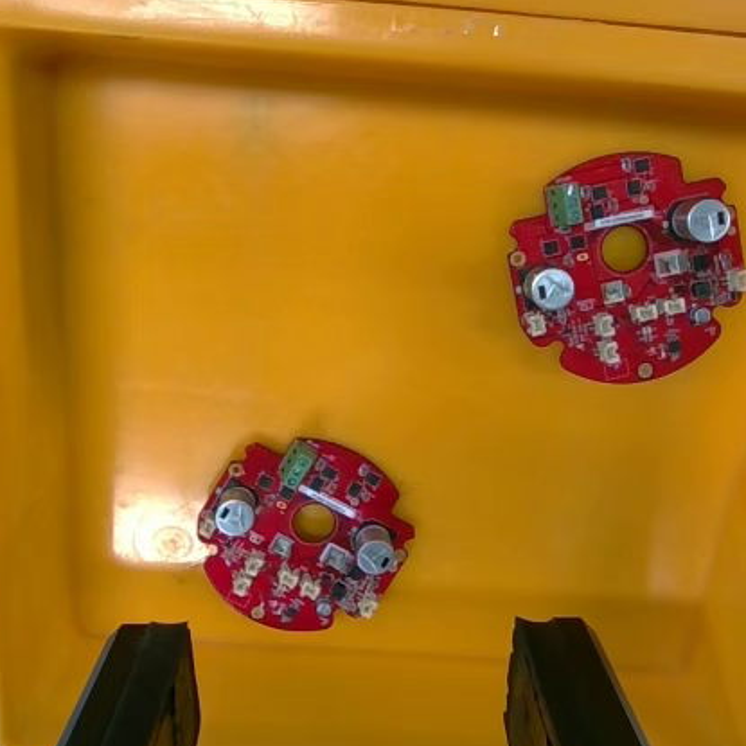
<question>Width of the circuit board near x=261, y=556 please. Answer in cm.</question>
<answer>Approximately 9 cm</answer>
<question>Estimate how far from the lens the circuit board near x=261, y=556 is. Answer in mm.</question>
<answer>Approximately 314 mm</answer>
